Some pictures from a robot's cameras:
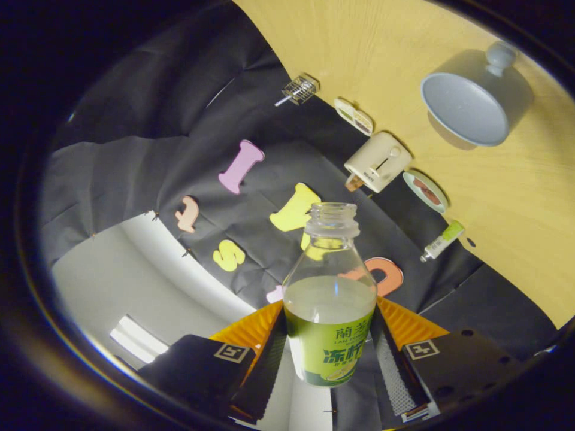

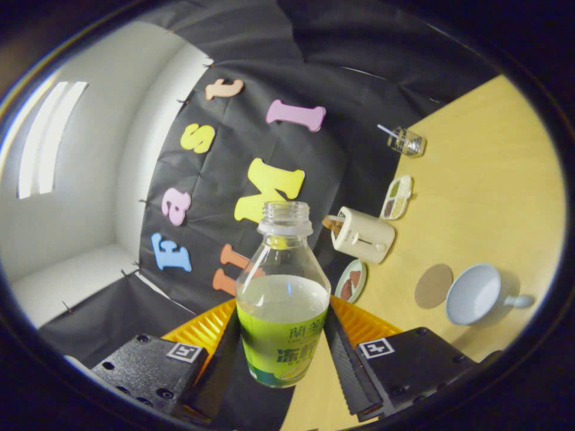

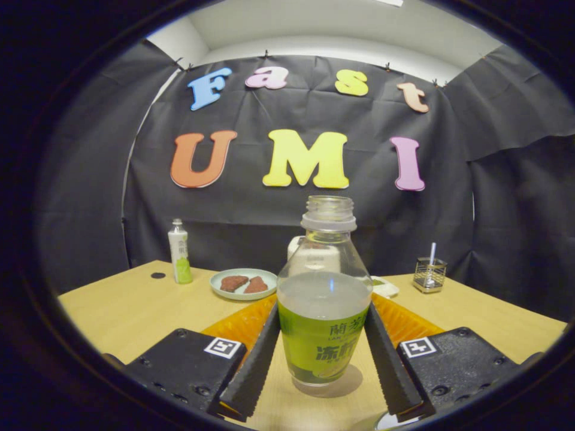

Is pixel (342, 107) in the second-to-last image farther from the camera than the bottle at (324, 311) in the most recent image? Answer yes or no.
Yes.
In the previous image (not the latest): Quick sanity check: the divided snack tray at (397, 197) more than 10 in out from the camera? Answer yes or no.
Yes.
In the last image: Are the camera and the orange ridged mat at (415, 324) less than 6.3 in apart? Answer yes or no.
Yes.
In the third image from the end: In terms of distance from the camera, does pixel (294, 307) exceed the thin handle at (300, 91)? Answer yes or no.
No.
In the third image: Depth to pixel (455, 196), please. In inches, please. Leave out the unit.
26.4
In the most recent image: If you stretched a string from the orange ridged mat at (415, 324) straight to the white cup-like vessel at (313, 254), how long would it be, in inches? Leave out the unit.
3.1
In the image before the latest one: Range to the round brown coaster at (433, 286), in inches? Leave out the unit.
10.2
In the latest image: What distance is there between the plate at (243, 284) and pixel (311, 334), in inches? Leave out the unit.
18.7
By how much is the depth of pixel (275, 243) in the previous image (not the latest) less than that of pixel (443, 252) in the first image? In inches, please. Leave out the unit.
22.9
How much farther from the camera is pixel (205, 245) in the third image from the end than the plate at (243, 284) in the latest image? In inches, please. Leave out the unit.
24.7
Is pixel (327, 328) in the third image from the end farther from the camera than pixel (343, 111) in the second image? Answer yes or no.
No.
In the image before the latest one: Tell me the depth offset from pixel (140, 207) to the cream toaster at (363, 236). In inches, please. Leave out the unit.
-26.8
